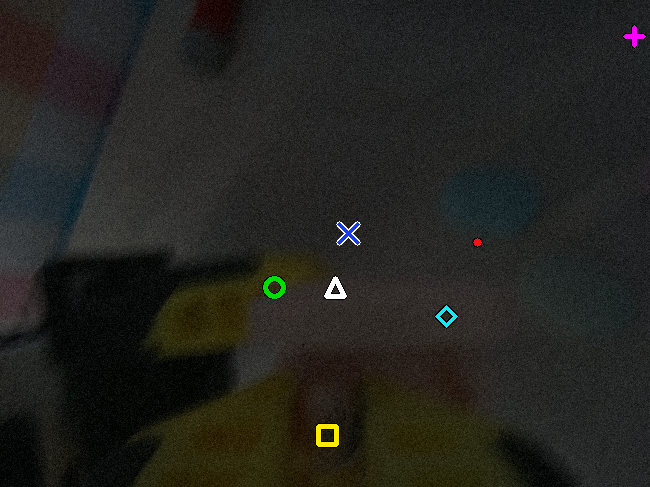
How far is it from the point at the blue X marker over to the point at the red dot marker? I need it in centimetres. 10.3 centimetres
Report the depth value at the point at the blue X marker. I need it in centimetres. 33.4 centimetres
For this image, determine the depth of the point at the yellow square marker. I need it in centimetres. 8.0 centimetres
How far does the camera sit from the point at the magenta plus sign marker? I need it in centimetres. 24.5 centimetres
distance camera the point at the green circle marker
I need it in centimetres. 11.4 centimetres
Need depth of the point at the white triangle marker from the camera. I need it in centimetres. 9.1 centimetres
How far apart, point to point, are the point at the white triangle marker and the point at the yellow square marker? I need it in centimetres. 3.1 centimetres
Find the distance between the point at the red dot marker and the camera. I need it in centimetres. 27.7 centimetres
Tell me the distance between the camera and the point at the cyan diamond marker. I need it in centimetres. 7.2 centimetres
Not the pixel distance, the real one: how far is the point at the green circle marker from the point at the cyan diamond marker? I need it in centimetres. 5.5 centimetres
